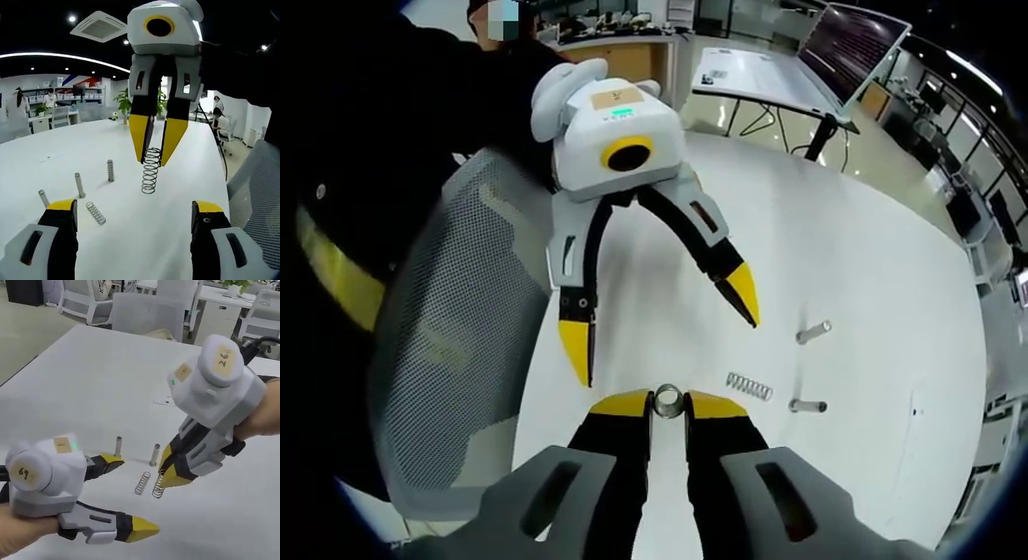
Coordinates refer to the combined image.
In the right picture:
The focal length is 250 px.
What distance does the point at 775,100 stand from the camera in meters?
0.27

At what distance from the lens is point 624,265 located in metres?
0.30

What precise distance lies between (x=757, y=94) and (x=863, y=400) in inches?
18.19

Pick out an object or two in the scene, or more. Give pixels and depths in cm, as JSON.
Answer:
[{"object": "loose spring", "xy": [749, 385], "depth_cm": 24.2}]

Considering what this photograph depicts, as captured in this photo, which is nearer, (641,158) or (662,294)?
(641,158)

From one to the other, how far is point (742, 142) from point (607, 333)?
0.43 m

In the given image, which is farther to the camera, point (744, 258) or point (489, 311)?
point (744, 258)

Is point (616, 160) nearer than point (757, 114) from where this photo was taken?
Yes

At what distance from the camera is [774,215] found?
337 mm

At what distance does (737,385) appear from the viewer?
9.53 inches

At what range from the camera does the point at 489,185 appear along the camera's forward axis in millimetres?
203

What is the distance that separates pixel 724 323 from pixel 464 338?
0.947 feet

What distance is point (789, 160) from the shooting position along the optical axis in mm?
401

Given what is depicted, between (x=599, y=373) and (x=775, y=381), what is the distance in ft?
0.64

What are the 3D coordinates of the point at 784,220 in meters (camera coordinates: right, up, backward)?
(0.181, 0.099, -0.335)

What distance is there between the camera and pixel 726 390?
24.1 centimetres

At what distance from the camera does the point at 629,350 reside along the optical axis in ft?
0.85

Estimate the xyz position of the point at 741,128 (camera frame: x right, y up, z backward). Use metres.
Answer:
(0.642, 1.312, -1.705)
